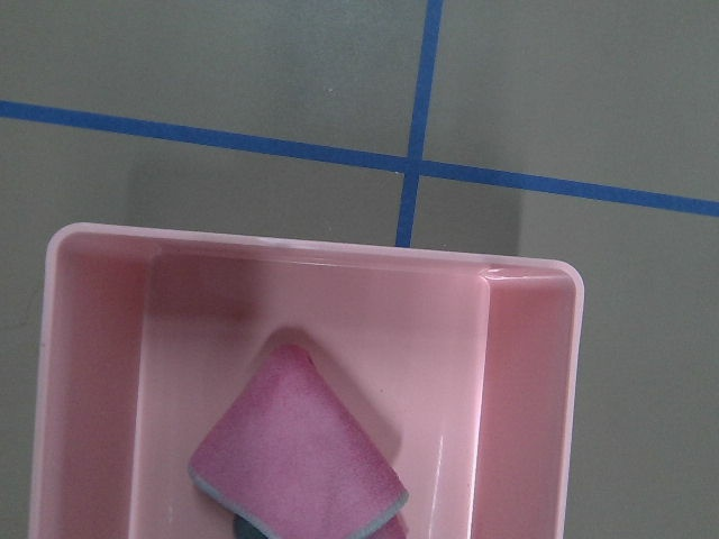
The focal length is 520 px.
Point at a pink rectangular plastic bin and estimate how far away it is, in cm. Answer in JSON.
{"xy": [445, 348], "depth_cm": 34.3}
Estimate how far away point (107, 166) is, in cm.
32.8
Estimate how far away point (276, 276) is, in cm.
33.4
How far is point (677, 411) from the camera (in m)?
0.36
